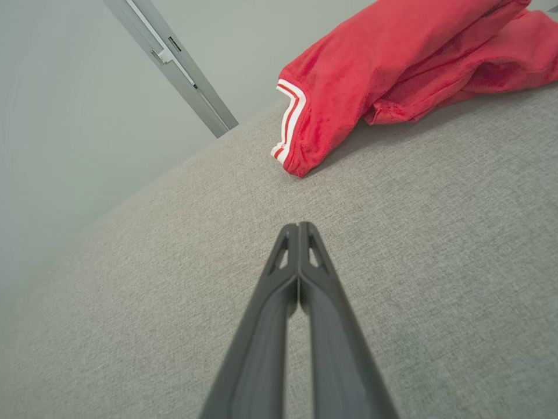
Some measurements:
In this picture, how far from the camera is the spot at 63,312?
around 34.6 cm
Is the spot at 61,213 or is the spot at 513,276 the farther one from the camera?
the spot at 61,213
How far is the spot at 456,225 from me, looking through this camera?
around 16.7 cm
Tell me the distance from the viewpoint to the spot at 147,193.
around 46.0 cm
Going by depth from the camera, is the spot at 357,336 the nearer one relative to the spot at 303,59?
yes
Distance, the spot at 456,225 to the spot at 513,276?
around 4.0 cm
